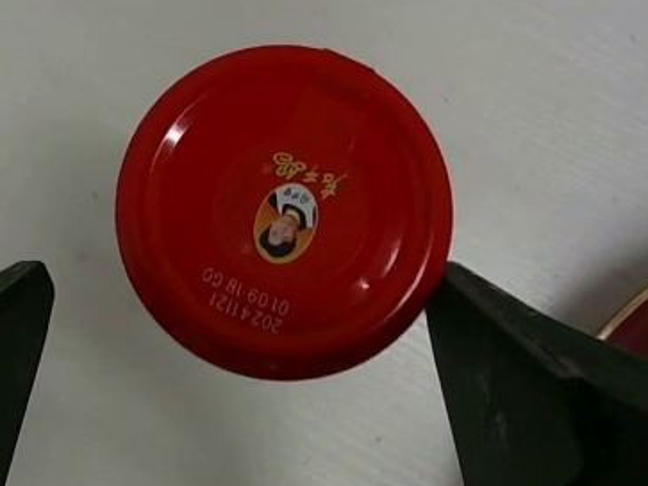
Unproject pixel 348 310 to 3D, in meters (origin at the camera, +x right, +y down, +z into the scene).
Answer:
(0.004, 0.012, 0.131)

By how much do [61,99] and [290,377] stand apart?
0.178 meters

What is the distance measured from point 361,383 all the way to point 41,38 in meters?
0.181

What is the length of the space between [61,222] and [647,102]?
0.238 meters

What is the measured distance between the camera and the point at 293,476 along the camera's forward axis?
25.8 cm

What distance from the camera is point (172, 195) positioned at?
128 mm

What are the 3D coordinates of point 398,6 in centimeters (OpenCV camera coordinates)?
(3.0, -9.6, 28.1)

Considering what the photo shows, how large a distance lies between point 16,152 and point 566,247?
21.6cm

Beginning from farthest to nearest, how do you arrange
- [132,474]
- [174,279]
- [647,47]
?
[647,47]
[132,474]
[174,279]

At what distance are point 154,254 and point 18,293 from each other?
0.028 meters

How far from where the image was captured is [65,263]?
0.831 ft

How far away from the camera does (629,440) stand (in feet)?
0.236

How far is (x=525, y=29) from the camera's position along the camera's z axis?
28.7 centimetres

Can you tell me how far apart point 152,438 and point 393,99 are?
0.171 m

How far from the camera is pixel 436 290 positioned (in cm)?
14.0

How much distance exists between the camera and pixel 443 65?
281 mm

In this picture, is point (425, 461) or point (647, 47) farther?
point (647, 47)

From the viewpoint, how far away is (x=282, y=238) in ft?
0.428

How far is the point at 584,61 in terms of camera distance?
289 mm

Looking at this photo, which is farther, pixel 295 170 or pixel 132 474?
pixel 132 474

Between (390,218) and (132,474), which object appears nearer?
(390,218)

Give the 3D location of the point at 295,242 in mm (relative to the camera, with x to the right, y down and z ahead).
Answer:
(-6, 0, 131)

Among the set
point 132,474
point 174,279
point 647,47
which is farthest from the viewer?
point 647,47
